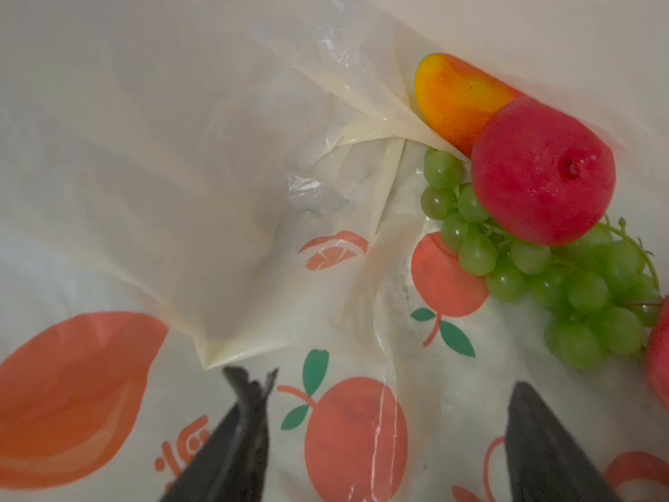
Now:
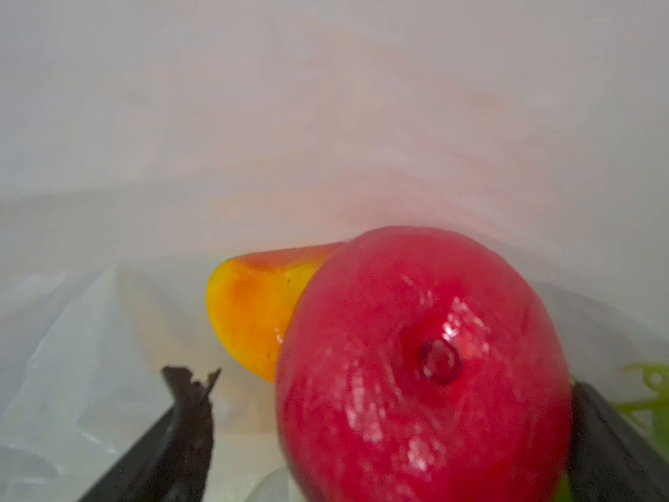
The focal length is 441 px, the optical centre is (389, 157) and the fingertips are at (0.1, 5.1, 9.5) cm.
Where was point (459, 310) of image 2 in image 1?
[590, 158]
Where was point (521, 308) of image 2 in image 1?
[609, 169]
